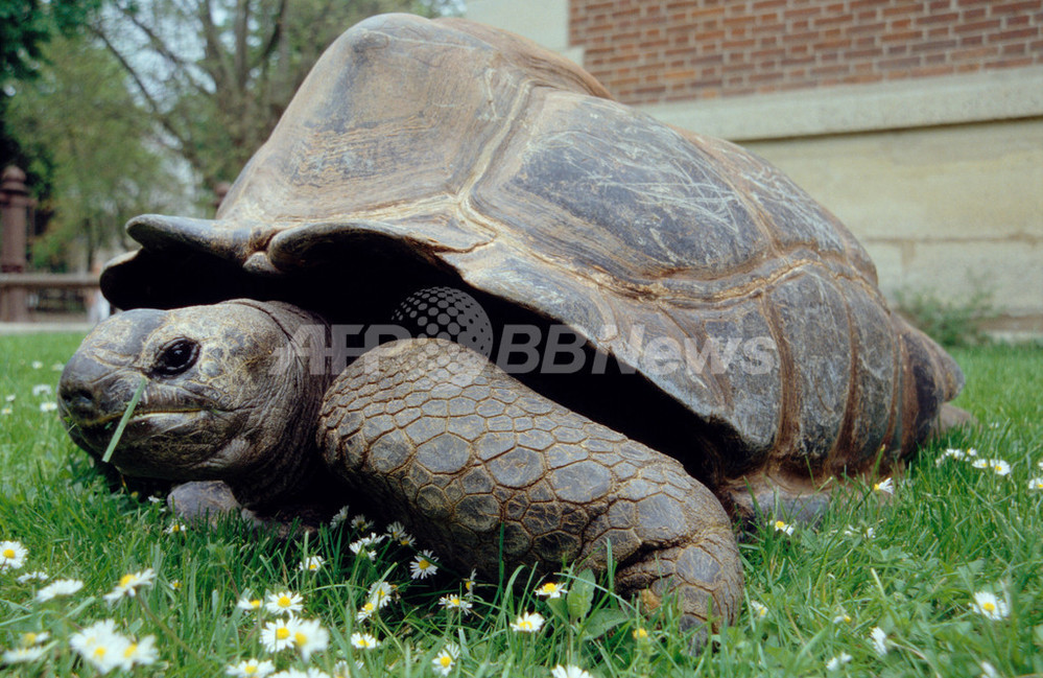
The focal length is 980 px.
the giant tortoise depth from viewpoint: 34.2 inches
